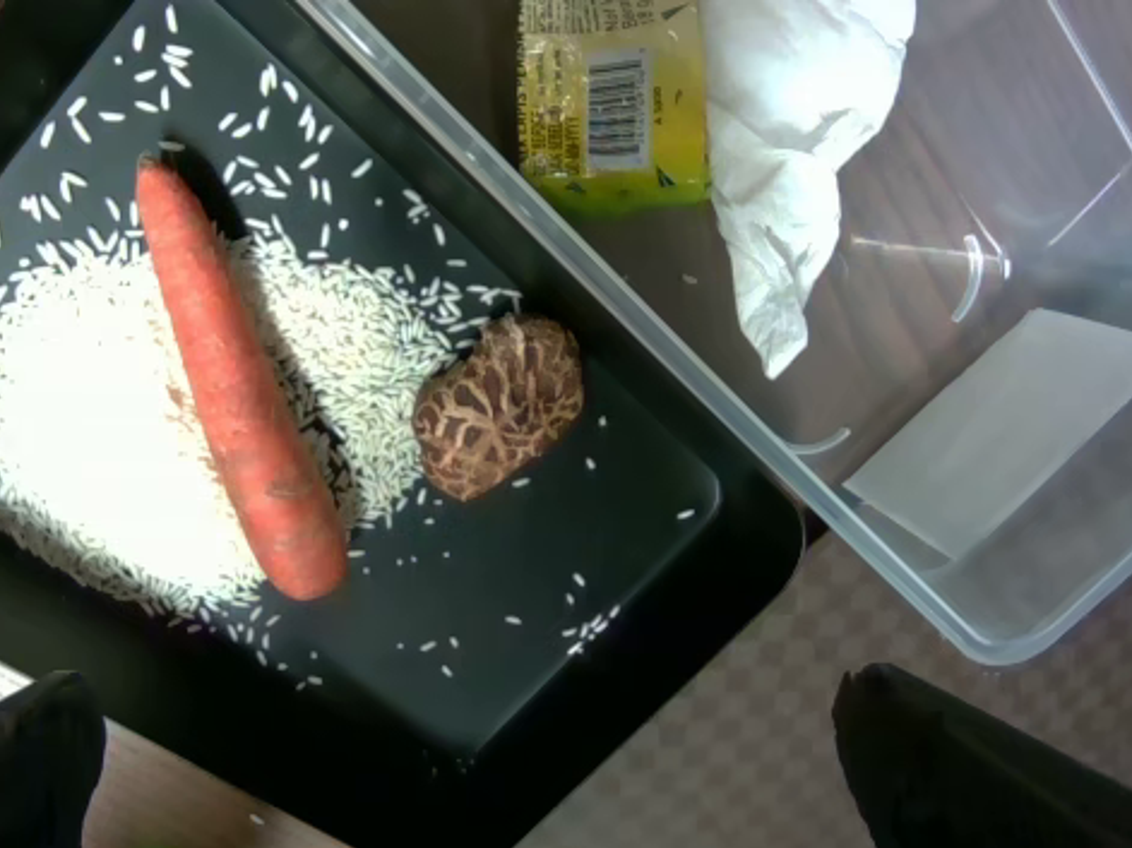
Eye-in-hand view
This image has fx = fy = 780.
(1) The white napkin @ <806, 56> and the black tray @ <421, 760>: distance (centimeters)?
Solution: 27.8 cm
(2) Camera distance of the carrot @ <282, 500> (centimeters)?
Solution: 23.0 cm
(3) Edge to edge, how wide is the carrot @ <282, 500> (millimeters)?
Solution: 24 mm
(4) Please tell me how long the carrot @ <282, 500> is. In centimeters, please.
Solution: 13.3 cm
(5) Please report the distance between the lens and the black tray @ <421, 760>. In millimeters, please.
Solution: 309 mm
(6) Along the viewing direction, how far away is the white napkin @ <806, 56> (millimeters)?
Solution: 218 mm
